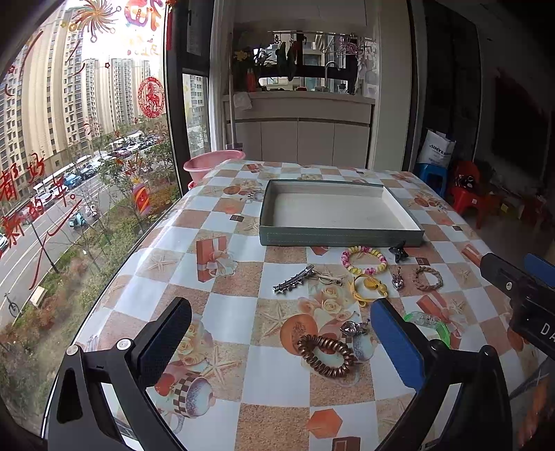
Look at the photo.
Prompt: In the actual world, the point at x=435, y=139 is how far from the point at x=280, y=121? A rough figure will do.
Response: ~4 ft

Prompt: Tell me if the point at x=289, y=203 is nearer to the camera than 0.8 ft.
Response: no

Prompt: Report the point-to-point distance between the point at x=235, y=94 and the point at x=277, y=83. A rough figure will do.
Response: Close to 2 ft.

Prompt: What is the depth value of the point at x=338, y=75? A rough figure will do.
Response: Maybe 5 ft.

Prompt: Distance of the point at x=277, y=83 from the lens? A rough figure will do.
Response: I'd estimate 5 ft.

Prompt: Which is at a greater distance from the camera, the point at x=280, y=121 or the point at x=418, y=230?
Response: The point at x=280, y=121 is farther.

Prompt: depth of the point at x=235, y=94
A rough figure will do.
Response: Looks like 4 ft.

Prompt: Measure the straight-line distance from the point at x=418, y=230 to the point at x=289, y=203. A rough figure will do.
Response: roughly 1 ft

